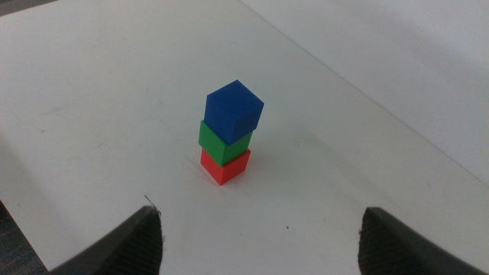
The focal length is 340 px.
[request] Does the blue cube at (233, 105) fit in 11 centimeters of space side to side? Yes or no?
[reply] yes
